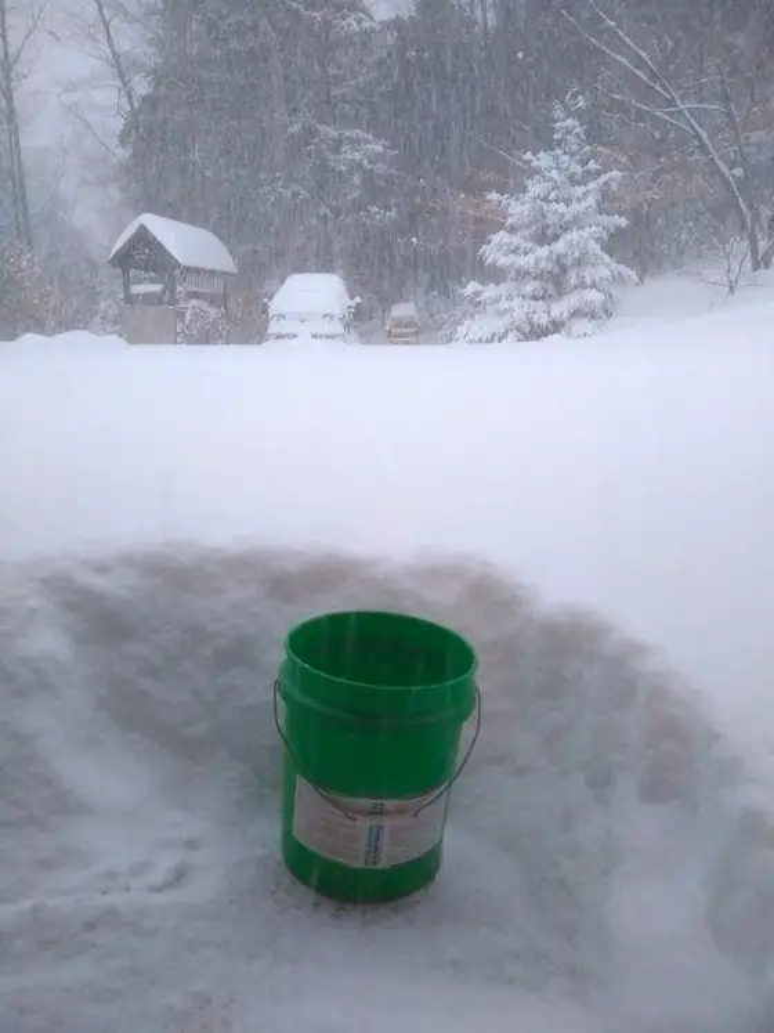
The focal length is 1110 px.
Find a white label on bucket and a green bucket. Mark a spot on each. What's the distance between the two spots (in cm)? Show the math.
White label on bucket: pixel (368, 827), depth: about 170.8 cm
Green bucket: pixel (372, 748), depth: about 166.7 cm
Difference across the image: about 13.0 cm
Depth difference = 170.8 - 166.7 = 4.1 cm
Straight-line distance = sqrt(difference across the image^2 + depth difference^2) = sqrt(13.0^2 + 4.1^2) = 13.6 cm
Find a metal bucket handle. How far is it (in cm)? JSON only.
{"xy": [337, 805], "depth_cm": 170.1}
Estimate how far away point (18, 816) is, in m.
1.830
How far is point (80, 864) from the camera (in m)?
1.782
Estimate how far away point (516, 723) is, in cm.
202.8
